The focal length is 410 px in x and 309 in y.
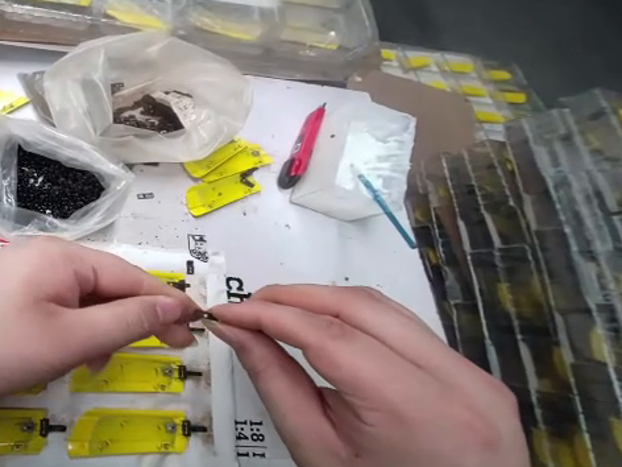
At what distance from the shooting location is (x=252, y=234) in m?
0.380

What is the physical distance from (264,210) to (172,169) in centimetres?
9.0

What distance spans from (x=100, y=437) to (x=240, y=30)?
1.490ft

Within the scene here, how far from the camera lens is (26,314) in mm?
138

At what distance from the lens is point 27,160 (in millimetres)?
268

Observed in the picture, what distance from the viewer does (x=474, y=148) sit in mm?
589

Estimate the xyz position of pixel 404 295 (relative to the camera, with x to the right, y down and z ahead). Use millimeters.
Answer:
(64, 65, 444)

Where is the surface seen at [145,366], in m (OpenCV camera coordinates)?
(-0.097, 0.122, 0.283)

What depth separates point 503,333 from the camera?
550 mm

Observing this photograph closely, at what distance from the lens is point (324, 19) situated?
0.506m

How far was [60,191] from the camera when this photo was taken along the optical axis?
277mm

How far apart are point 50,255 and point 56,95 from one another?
0.185 meters

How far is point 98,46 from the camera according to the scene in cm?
27.9

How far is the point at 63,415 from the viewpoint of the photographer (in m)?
0.238

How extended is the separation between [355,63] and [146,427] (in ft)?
1.511

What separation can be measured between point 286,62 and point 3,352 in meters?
0.445

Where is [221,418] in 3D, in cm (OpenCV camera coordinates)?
(-5.2, 16.3, 30.6)
